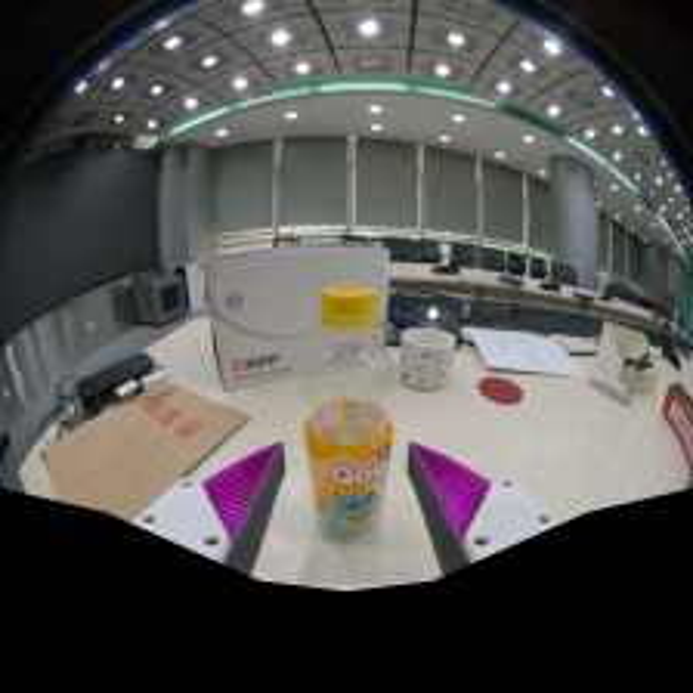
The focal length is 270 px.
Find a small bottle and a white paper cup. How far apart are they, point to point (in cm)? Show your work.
Small bottle: at (348, 428), depth ≈ 15.0 cm
White paper cup: at (428, 354), depth ≈ 40.9 cm
Difference in the image plane ≈ 13.1 cm
Depth difference = 40.9 - 15.0 = 25.9 cm
Total distance = sqrt(difference in the image plane^2 + depth difference^2) = sqrt(13.1^2 + 25.9^2) = 29.0 cm
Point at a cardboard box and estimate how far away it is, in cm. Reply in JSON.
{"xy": [264, 304], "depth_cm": 39.8}
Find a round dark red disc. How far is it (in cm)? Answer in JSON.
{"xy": [502, 391], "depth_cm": 42.1}
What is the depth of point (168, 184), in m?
2.975
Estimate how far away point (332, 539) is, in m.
0.199
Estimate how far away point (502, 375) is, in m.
0.476
